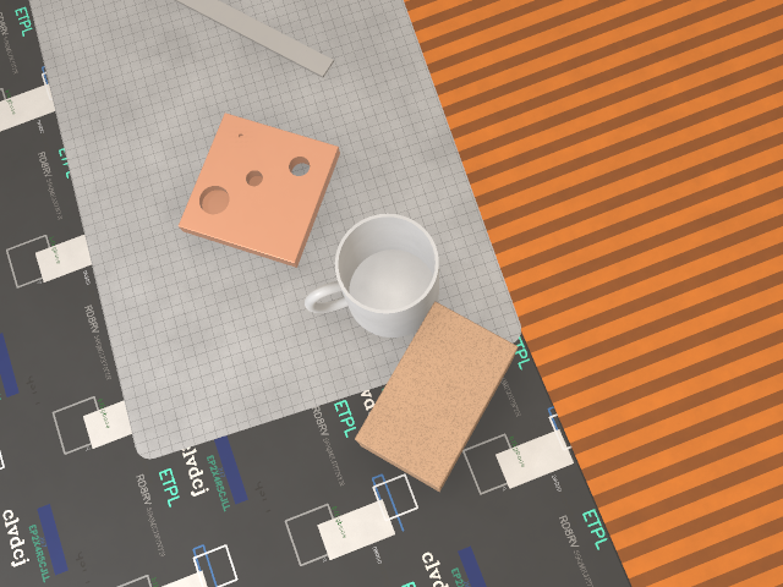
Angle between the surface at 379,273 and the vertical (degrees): 90°
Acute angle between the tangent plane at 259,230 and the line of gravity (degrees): 90°
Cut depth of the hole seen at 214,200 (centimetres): 1 cm
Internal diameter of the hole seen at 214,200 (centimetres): 3 cm
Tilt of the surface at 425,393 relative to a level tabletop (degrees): 0°
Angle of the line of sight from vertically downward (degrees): 15°
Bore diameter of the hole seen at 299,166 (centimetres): 2 cm
